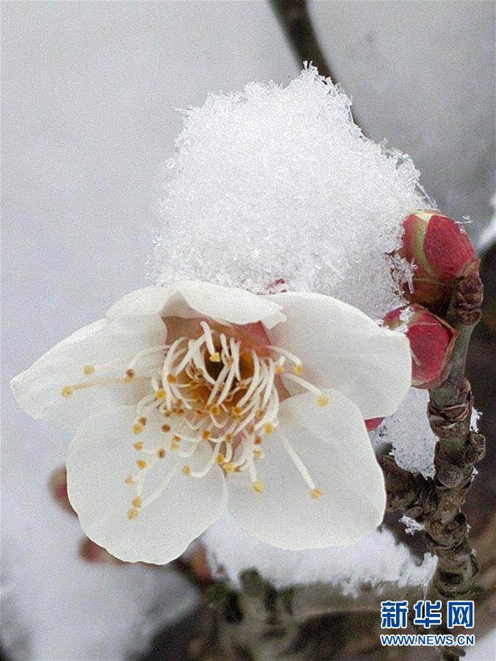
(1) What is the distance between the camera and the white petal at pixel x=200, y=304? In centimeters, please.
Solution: 6.8 centimetres
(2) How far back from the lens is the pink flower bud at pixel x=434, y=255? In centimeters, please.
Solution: 7.4 centimetres
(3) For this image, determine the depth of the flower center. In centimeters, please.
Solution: 7.5 centimetres
